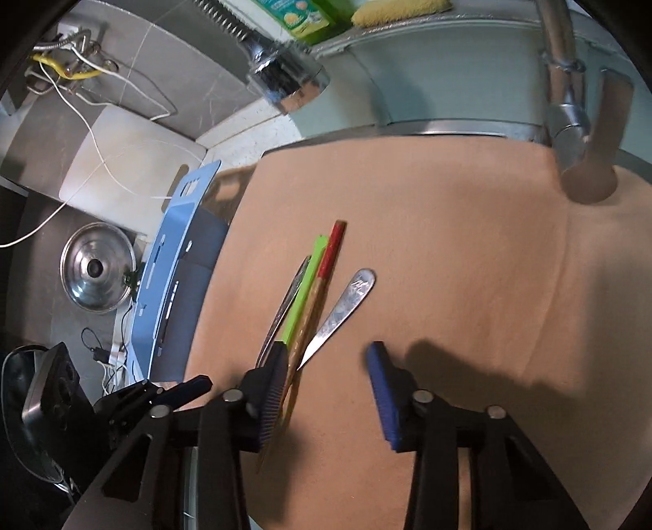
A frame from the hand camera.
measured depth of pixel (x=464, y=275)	13.1 centimetres.
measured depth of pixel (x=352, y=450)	14.0 centimetres.
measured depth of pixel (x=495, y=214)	12.6 centimetres.
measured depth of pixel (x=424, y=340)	13.6 centimetres.
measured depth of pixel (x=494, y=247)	12.3 centimetres.
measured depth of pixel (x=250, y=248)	26.0 centimetres.
